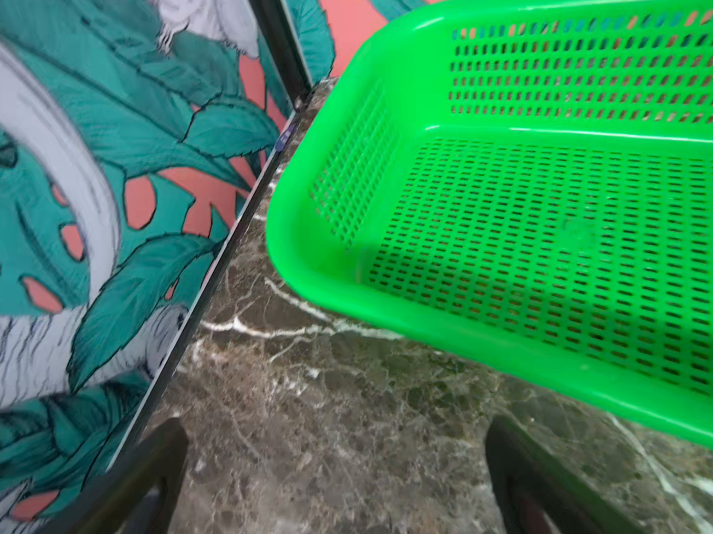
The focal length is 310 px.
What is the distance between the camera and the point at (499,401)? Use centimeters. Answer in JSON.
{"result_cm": 20.6}
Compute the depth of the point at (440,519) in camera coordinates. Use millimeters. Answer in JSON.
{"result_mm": 187}
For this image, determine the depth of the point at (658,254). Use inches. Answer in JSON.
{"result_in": 8.7}
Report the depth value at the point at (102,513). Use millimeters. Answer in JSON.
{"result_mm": 61}
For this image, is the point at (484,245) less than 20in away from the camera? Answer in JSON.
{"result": true}
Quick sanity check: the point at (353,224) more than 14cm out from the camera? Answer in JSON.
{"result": true}
